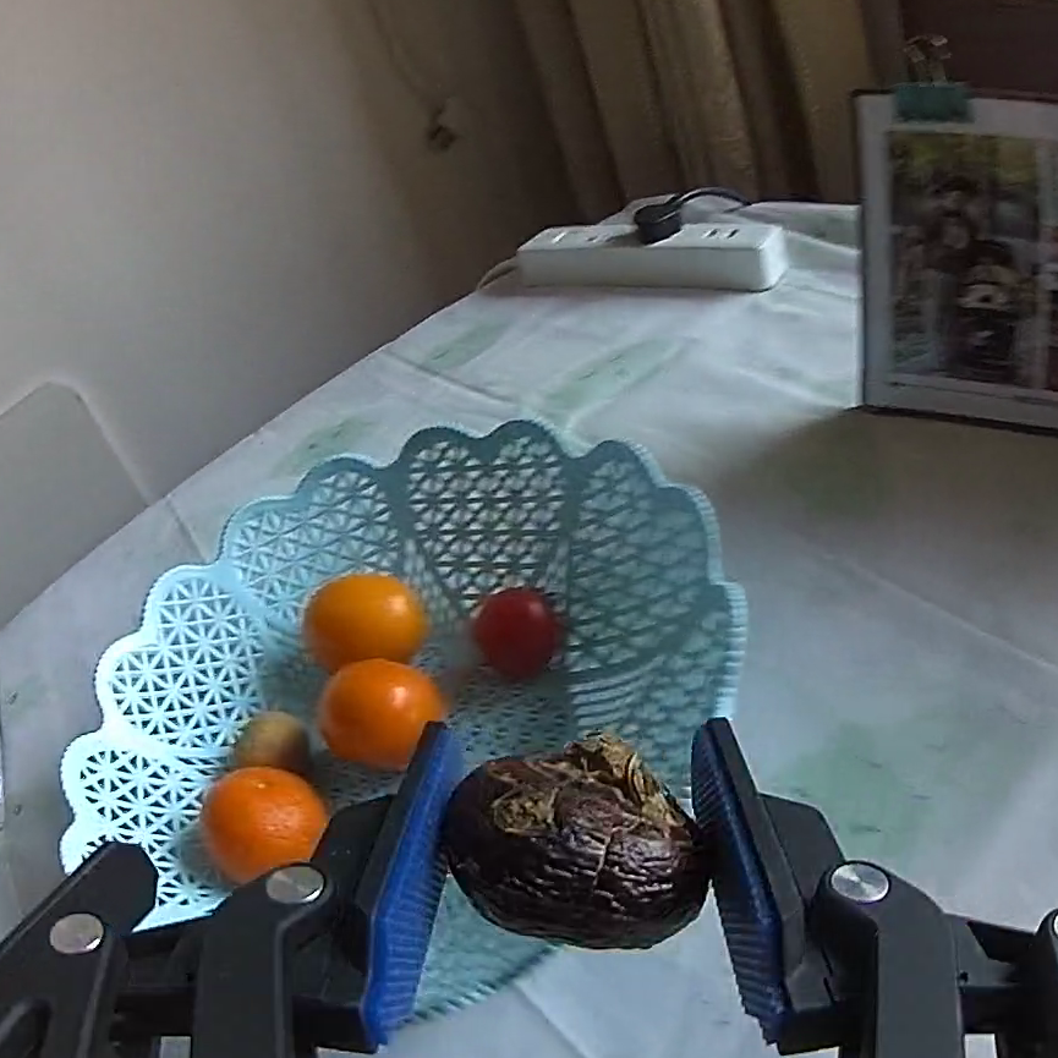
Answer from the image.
- The gripper is over the dark wrinkled avocado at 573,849 and must go to the orange at 261,815. Which way across the image should it move, right or left?
- left
- Pulled directly away from the camera, would the dark wrinkled avocado lead the way ahead of the red tomato at 519,632?
- no
- Is it false that the dark wrinkled avocado is closer to the camera than the red tomato at 519,632?
- no
- Would sliding the dark wrinkled avocado leftward in the image start closing the horizontal gap to the orange at 261,815?
- yes
